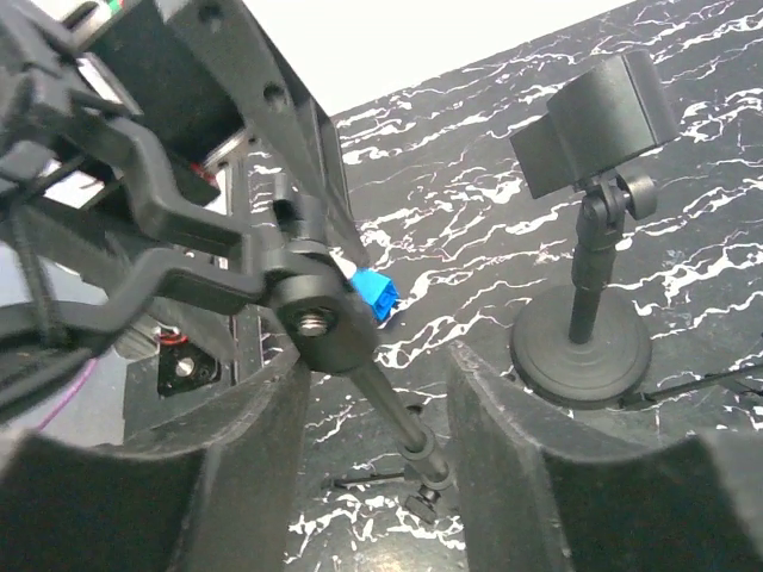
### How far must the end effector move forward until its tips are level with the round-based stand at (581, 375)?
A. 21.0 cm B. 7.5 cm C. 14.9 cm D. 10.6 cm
D

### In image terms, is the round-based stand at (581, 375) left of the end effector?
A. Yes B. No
B

